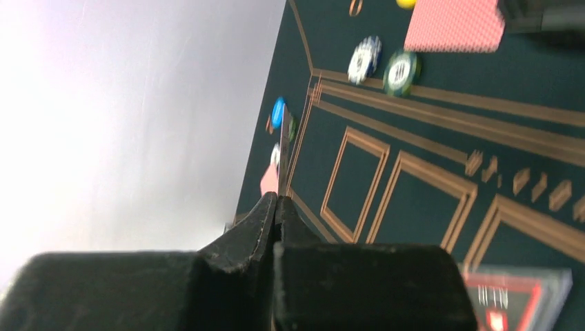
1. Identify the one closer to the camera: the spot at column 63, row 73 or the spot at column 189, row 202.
spot at column 63, row 73
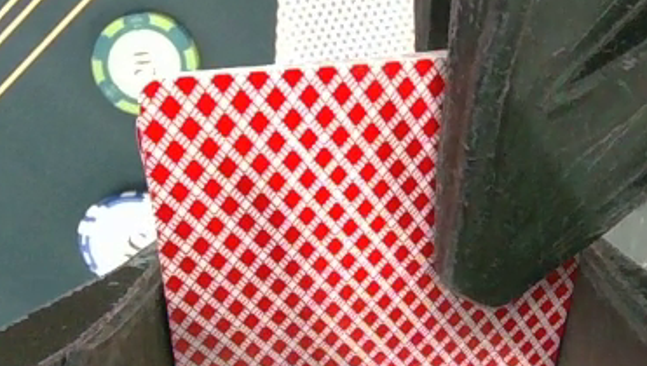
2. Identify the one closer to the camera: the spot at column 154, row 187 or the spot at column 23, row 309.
spot at column 154, row 187
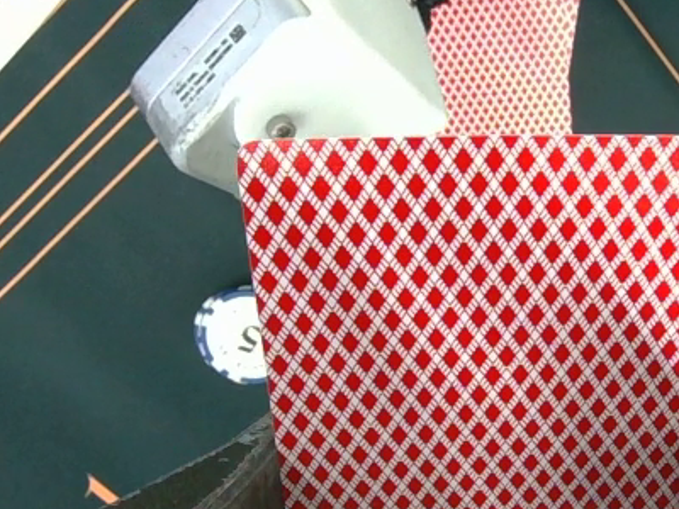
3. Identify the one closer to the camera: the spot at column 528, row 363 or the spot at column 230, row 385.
spot at column 528, row 363
